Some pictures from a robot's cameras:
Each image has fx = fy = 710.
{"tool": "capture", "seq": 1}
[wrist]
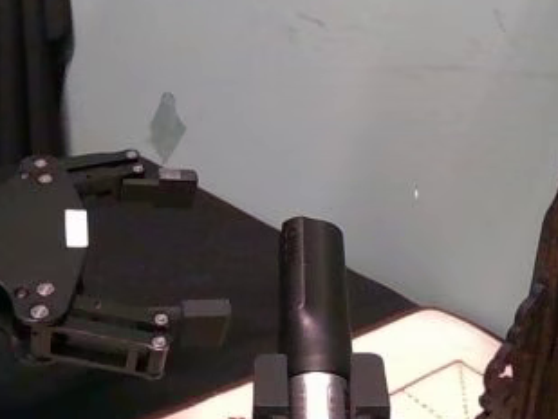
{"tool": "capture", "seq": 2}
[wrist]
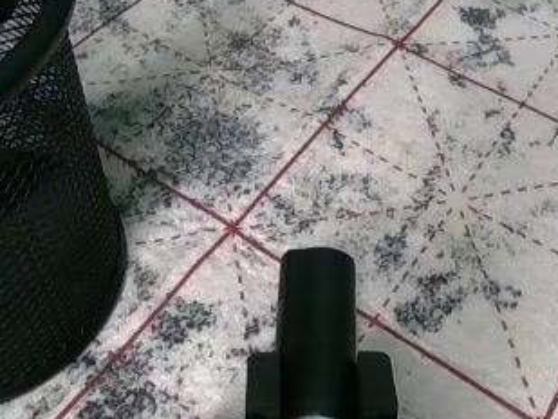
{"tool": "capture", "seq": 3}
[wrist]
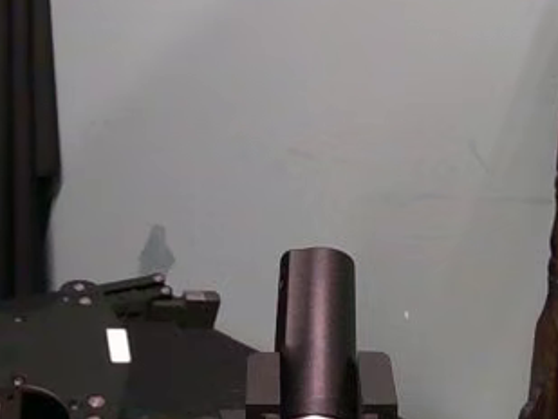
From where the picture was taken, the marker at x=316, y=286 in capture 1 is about 17cm away.
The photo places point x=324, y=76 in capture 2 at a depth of 25cm.
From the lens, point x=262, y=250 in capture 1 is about 58cm away.
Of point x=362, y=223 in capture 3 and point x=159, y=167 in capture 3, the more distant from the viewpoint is point x=159, y=167 in capture 3.
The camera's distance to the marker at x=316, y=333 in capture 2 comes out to 17cm.
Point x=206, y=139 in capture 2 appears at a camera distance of 24cm.
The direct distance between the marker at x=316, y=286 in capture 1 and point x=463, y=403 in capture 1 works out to 26cm.
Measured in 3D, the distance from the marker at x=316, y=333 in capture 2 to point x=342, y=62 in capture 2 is 12cm.
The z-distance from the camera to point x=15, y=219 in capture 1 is 28cm.
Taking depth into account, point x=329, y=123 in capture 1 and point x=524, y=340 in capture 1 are 28cm apart.
